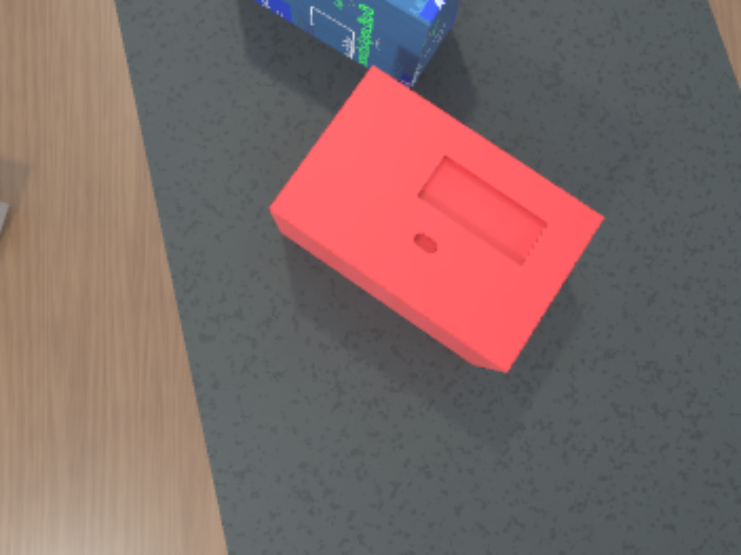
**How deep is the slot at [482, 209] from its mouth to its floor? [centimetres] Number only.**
0.4

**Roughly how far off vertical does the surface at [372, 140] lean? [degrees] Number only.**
90

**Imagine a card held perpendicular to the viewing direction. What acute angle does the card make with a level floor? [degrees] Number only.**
6

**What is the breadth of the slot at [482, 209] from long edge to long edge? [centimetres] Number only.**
1.9

